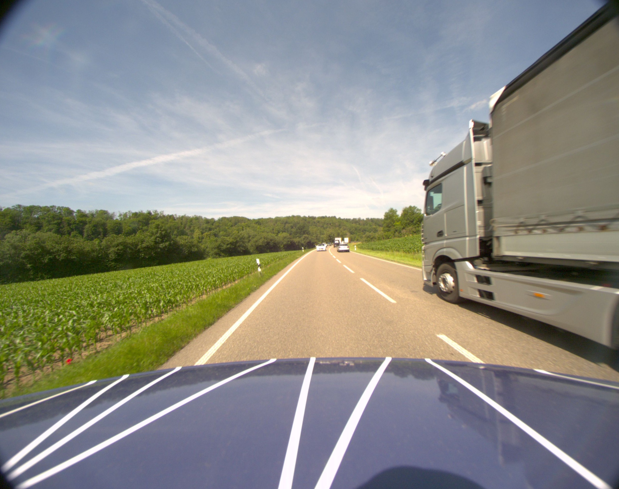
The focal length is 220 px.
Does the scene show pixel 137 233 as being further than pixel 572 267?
Yes

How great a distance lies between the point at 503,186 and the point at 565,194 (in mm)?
931

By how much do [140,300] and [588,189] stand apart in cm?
1250

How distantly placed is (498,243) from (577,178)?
4.09 feet

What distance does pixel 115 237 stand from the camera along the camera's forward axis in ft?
180

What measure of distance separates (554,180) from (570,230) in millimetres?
690

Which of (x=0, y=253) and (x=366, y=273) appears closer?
(x=366, y=273)

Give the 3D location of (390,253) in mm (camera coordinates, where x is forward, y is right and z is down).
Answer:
(24982, 9090, 1076)

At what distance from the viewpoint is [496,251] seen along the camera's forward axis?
3.81m

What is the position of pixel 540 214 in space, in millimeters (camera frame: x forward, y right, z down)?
(3032, 3193, -406)

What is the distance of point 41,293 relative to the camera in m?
18.5

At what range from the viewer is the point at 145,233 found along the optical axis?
60.1 m

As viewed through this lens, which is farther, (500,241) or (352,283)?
(352,283)

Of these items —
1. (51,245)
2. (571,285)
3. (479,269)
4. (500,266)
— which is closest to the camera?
(571,285)

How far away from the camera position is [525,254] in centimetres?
328

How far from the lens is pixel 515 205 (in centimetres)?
339

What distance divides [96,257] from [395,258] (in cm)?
6647

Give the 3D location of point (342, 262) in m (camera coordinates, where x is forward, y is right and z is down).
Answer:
(18.07, 2.69, 1.50)

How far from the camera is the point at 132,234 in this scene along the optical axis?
60296mm

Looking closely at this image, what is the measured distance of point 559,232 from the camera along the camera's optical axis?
2788 mm

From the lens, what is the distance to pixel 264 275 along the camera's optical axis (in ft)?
38.9

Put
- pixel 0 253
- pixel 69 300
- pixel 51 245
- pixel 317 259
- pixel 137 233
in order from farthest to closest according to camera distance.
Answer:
1. pixel 137 233
2. pixel 51 245
3. pixel 0 253
4. pixel 317 259
5. pixel 69 300

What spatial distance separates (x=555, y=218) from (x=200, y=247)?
80418mm
